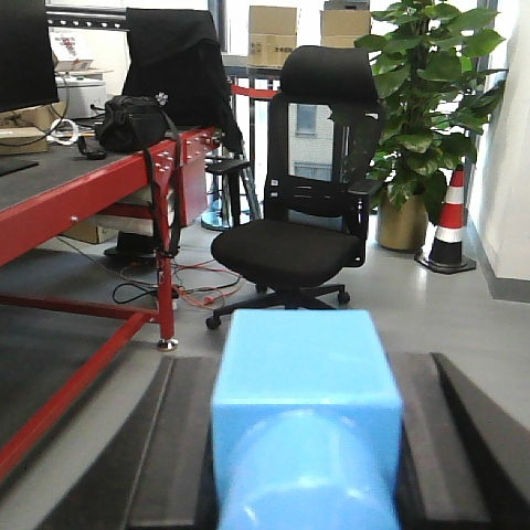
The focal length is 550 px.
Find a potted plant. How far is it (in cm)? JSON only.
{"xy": [434, 98], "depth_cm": 260.6}
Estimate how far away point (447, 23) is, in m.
2.513
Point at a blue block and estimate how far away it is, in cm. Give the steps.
Pixel: (306, 382)
Endpoints: (211, 419), (402, 419)
Size in pixels = 402 − 211 = 191 px
Physical size ≈ 2.8 cm
Distance = focal length × physical size ÷ size in pixels = 550 × 2.8 ÷ 191 = 8.1 cm
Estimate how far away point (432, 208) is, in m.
2.663
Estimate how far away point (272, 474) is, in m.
0.072
